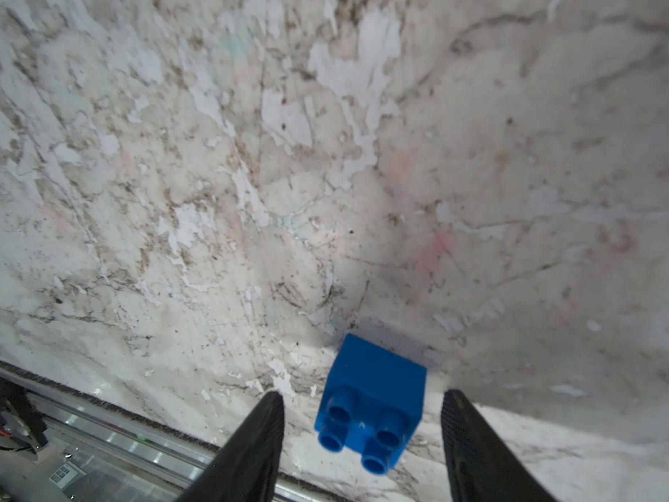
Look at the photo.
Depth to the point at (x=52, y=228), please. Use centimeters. 14.8 centimeters
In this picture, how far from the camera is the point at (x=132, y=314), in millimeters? 155 millimeters
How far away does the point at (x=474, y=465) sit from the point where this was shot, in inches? 2.9 inches
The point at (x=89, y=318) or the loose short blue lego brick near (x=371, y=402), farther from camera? the point at (x=89, y=318)
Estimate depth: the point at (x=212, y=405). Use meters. 0.165 meters
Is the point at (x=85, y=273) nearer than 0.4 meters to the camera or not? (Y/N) Y
